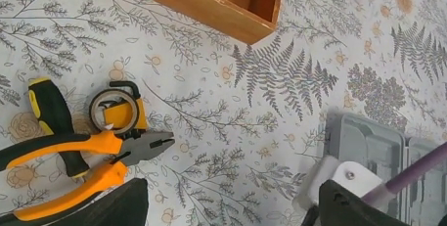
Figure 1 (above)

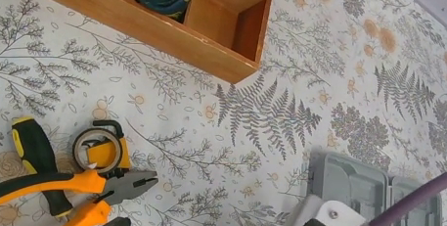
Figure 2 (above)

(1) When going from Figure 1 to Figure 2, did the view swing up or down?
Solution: up
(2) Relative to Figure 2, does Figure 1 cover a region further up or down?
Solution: down
